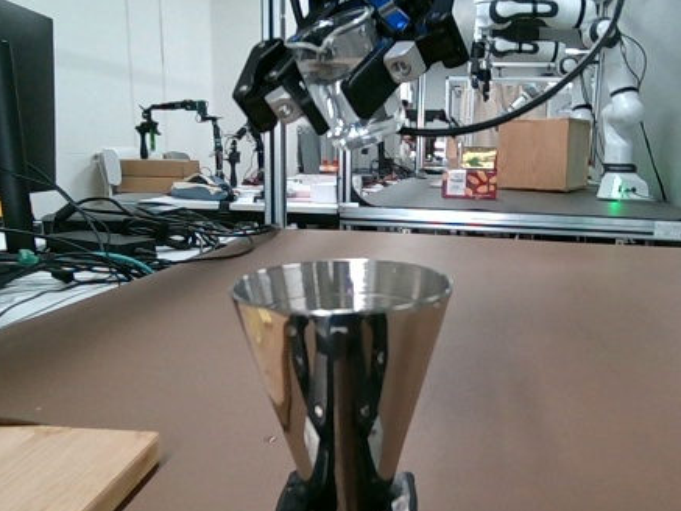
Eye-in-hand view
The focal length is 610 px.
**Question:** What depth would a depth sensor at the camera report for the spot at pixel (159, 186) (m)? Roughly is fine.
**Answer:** Around 2.6m

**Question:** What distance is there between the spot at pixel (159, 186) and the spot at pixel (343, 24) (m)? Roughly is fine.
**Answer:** Around 2.3m

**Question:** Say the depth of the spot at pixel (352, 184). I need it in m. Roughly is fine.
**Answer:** Around 2.1m

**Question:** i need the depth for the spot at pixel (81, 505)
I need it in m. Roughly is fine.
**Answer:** Around 0.3m

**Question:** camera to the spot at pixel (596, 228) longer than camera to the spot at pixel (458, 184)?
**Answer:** No

